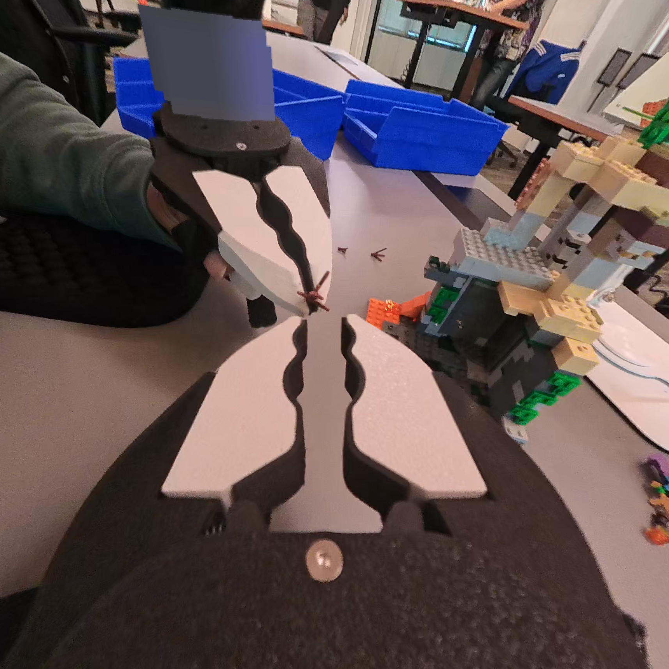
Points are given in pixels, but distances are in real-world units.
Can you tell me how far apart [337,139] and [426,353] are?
0.629m

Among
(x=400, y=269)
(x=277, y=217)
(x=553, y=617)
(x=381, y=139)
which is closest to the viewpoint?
(x=553, y=617)

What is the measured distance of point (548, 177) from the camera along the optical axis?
0.709 ft

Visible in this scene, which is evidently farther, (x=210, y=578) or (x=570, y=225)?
(x=570, y=225)

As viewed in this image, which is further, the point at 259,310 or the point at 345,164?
the point at 345,164

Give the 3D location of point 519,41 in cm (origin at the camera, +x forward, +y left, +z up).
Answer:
(305.3, -171.9, 275.7)

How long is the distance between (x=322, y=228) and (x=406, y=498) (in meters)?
0.139

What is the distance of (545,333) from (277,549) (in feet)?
0.693

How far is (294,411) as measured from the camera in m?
0.081

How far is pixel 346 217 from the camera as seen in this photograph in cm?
45.5

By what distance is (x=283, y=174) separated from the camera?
0.179m

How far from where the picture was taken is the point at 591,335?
0.647 ft

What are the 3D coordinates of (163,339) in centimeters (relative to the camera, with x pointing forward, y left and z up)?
(24.0, 13.5, -0.3)

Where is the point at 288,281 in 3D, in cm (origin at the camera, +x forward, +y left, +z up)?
(14.8, 2.3, 2.5)

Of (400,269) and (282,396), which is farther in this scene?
(400,269)

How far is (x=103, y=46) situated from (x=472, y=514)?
135.5cm

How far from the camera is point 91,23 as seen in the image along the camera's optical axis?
373.5 cm

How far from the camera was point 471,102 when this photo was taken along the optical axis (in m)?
3.453

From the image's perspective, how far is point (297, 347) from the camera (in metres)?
0.107

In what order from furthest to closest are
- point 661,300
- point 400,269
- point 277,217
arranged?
1. point 661,300
2. point 400,269
3. point 277,217

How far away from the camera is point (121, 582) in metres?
0.045

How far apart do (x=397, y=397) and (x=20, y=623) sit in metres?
0.169

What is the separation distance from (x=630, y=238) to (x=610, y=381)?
197 mm
